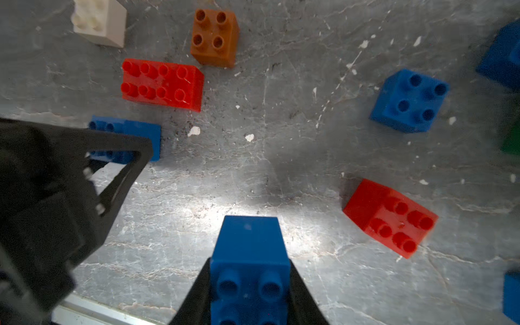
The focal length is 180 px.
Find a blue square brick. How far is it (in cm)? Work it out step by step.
Pixel: (250, 264)
Opposite edges: (210, 270), (289, 270)
Apparent span = 289 - 210 = 79 px
Real span ≈ 3.1 cm
Depth = focal length * real span / apparent span = 180 * 3.1 / 79 = 7.1 cm
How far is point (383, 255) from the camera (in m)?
0.154
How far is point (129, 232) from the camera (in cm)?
18.8
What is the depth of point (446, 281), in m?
0.149
